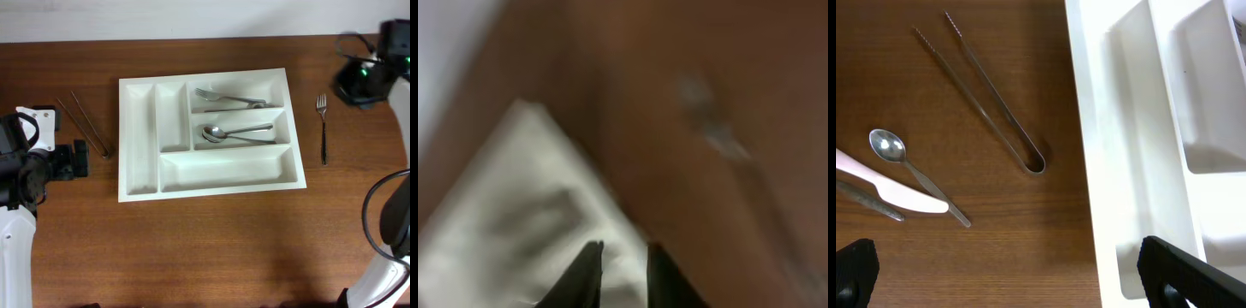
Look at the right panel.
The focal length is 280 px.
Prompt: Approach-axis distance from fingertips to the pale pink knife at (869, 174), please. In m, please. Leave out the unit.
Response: 0.180

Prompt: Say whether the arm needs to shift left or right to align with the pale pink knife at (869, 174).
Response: left

